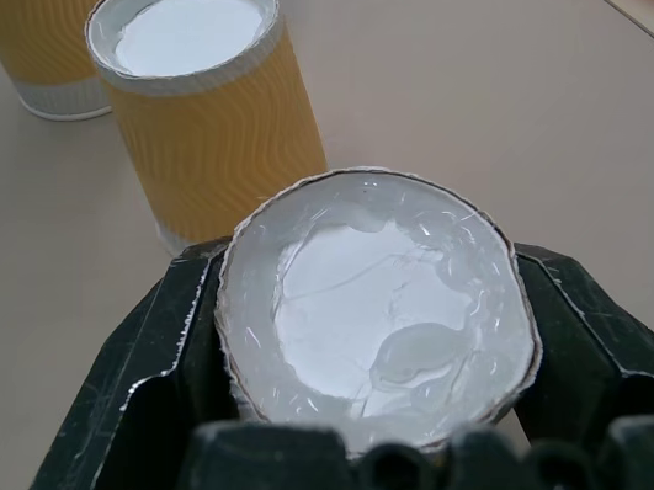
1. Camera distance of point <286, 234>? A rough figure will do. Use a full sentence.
The distance from the camera to point <286, 234> is 8 cm.
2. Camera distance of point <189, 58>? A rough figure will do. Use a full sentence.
The distance from the camera to point <189, 58> is 12 cm.
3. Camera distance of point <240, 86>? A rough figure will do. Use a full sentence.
The distance from the camera to point <240, 86> is 12 cm.
